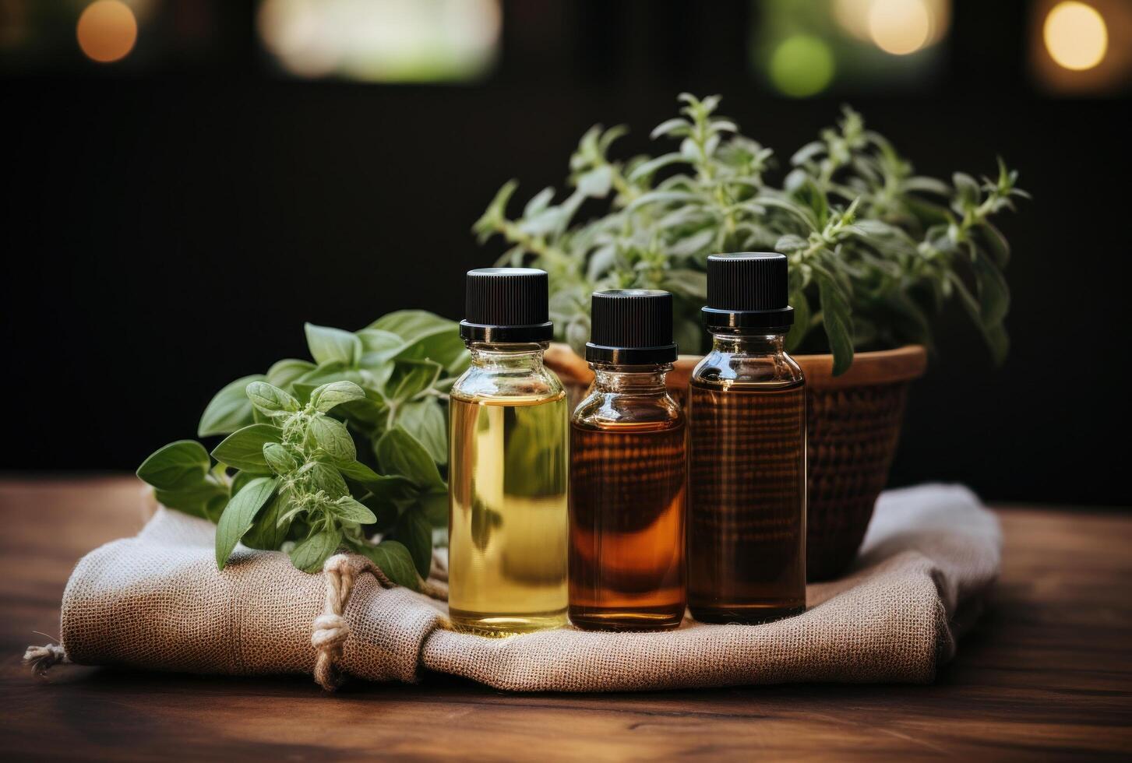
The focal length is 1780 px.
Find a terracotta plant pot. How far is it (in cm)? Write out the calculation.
Location: (832, 439)
Edges: (550, 348), (890, 463)
Size in pixels = sqrt((890 - 550)^2 + (463 - 348)^2) = 359 px
True size ≈ 10.7 cm
Distance = focal length * true size / size in pixels = 1780 * 10.7 / 359 = 53.1 cm
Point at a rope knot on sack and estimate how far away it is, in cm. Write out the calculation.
Location: (333, 621)
Edges: (325, 688), (341, 553)
Size in pixels = sqrt((341 - 325)^2 + (688 - 553)^2) = 136 px
True size ≈ 3.5 cm
Distance = focal length * true size / size in pixels = 1780 * 3.5 / 136 = 45.8 cm
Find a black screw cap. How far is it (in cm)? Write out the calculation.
Location: (506, 306)
Edges: (464, 306), (546, 306)
Size in pixels = 546 - 464 = 82 px
True size ≈ 2.2 cm
Distance = focal length * true size / size in pixels = 1780 * 2.2 / 82 = 47.8 cm
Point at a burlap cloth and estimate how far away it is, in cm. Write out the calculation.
Location: (414, 635)
Edges: (67, 621), (977, 601)
Size in pixels = sqrt((977 - 67)^2 + (621 - 601)^2) = 910 px
True size ≈ 24.2 cm
Distance = focal length * true size / size in pixels = 1780 * 24.2 / 910 = 47.3 cm
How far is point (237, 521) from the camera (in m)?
0.478
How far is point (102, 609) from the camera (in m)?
0.473
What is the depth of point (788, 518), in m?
0.491
